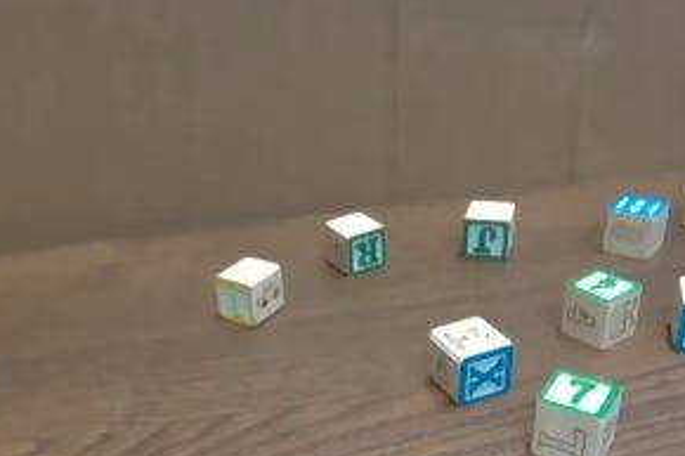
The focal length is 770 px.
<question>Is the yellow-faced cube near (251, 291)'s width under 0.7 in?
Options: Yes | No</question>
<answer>No</answer>
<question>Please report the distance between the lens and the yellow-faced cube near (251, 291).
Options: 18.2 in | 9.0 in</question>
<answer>18.2 in</answer>
